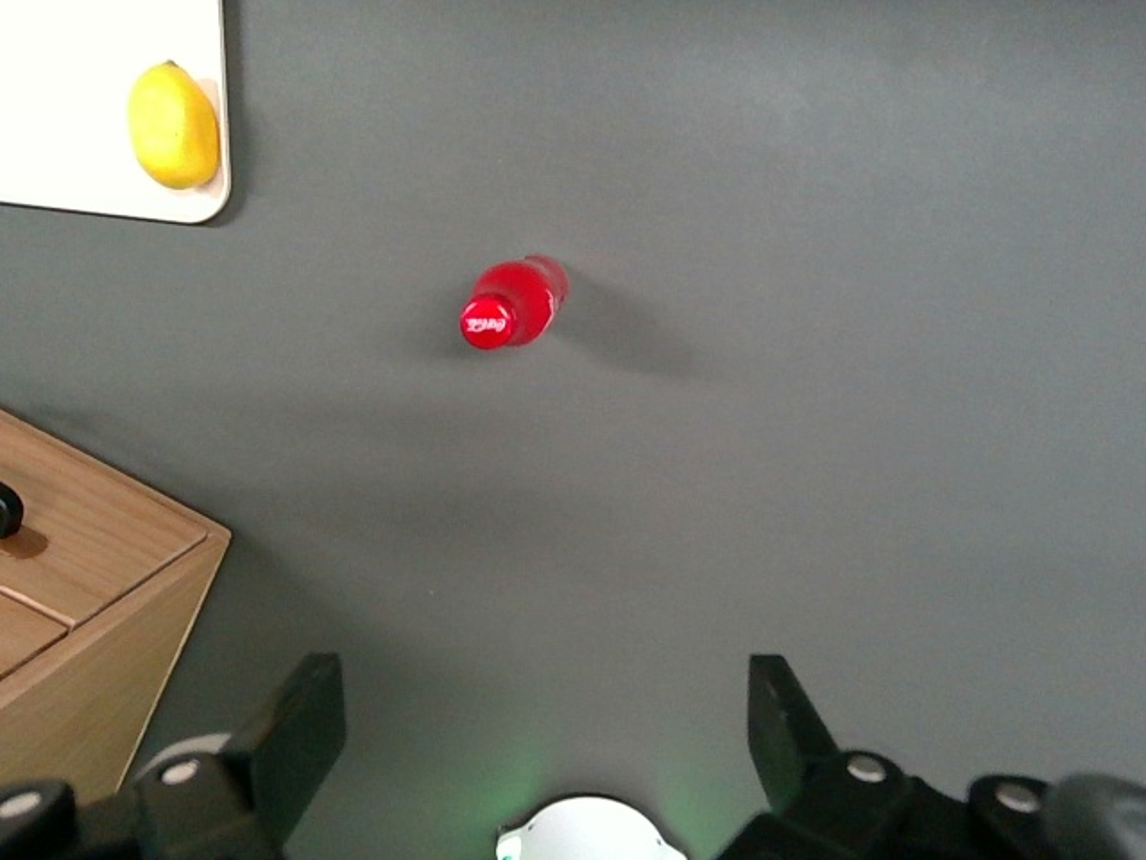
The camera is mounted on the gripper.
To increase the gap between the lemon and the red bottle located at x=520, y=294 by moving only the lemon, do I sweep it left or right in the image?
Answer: left
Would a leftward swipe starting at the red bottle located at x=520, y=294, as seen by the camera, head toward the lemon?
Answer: yes
